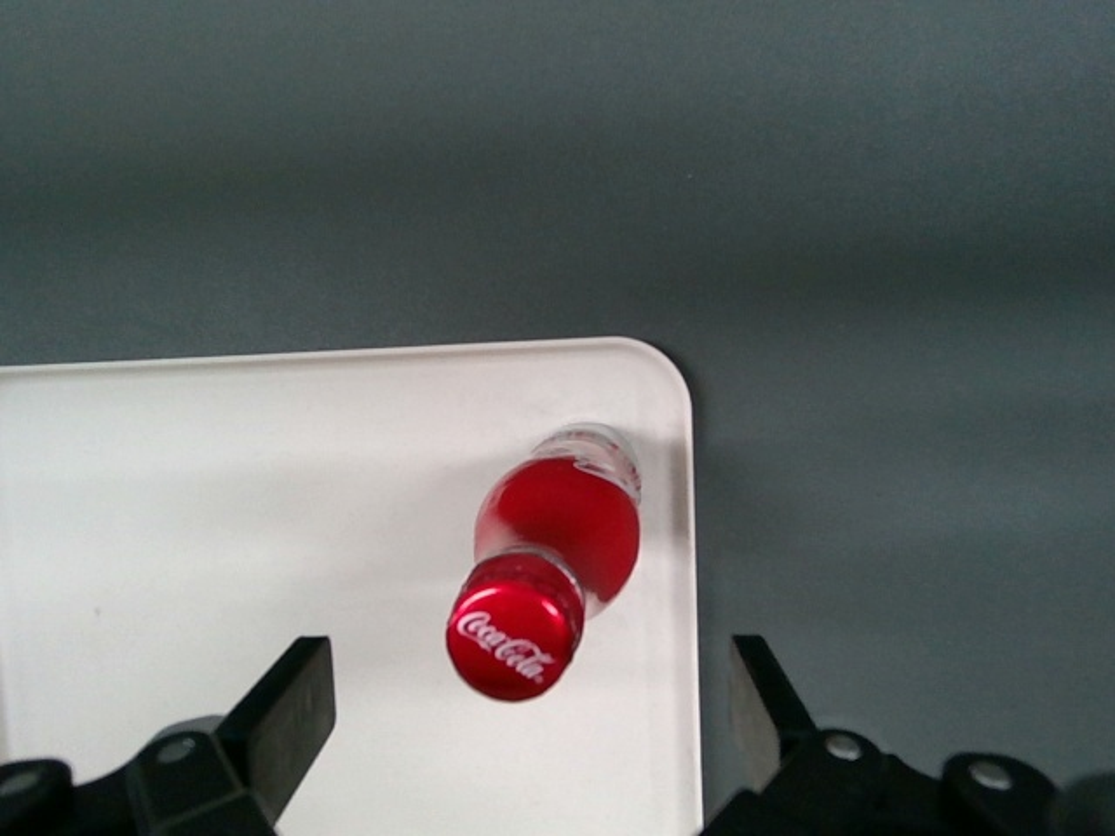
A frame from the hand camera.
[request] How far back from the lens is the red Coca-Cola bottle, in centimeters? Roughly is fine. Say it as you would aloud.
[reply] Eighteen centimetres.
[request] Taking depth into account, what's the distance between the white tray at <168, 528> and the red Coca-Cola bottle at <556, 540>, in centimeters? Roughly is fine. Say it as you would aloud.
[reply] Twenty-five centimetres.
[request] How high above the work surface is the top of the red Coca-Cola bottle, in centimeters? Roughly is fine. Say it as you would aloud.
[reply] Nineteen centimetres.
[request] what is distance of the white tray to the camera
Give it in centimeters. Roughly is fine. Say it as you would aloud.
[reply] Thirty-three centimetres.
